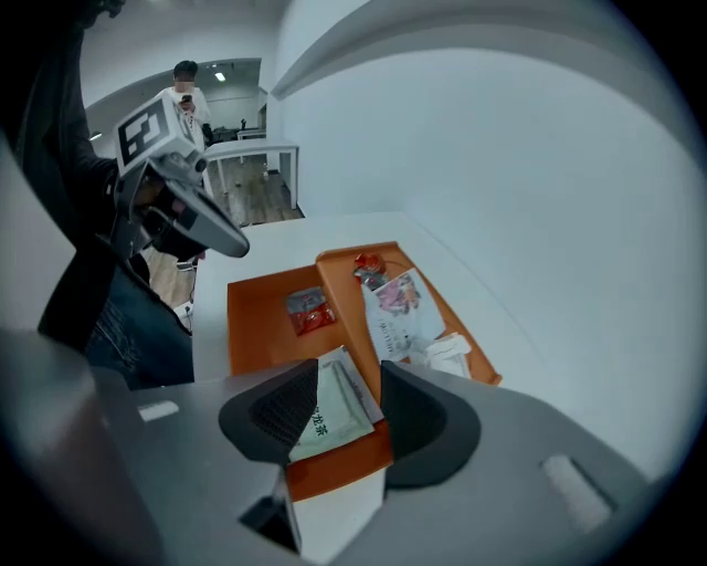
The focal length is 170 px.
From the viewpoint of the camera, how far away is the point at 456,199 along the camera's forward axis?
0.384m

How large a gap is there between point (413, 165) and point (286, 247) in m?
0.476

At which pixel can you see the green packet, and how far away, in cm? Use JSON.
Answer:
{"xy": [329, 412], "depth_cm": 14.7}

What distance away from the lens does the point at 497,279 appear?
0.340 meters

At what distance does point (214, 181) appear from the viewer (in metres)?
2.228

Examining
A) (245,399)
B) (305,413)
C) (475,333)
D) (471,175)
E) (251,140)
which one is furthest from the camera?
(251,140)

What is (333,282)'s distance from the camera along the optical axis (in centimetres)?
20.6

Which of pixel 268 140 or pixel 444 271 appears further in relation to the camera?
pixel 268 140

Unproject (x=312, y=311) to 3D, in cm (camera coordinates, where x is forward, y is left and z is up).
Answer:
(23.8, 5.5, -4.7)

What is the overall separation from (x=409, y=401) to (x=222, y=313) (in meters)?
0.271

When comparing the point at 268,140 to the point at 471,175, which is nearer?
the point at 471,175

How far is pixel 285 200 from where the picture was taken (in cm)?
200.4

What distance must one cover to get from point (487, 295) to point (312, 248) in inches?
17.60

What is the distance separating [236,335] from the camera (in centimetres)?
16.9

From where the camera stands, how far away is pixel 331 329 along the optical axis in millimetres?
226

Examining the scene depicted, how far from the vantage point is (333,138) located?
2.718 ft

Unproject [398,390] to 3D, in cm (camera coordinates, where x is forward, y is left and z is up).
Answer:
(8.2, -2.7, -6.3)

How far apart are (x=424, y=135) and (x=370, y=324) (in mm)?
576
